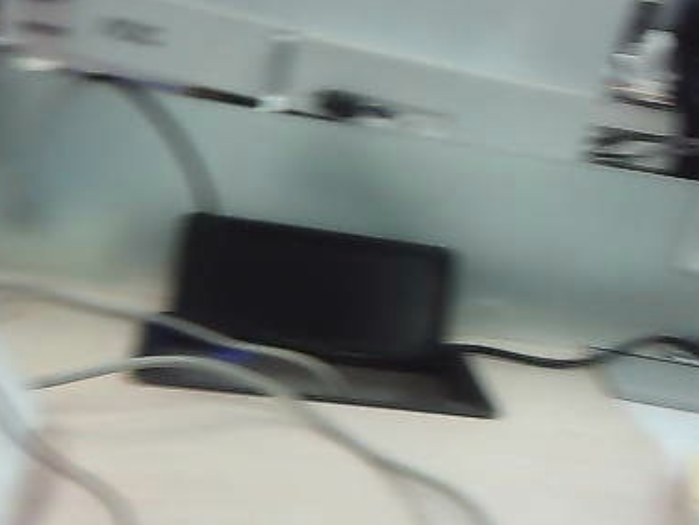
Q1. the depth at point [473, 368]?
A1. 67.3 cm

Q2. Camera distance of point [457, 351]?
A2. 69.6 cm

Q3. How far does point [599, 388] lie from the point of view of this shot?
A3. 68.1 cm

